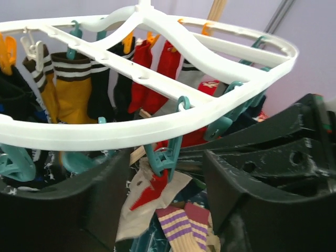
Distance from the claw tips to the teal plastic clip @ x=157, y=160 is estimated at 1.1 cm.
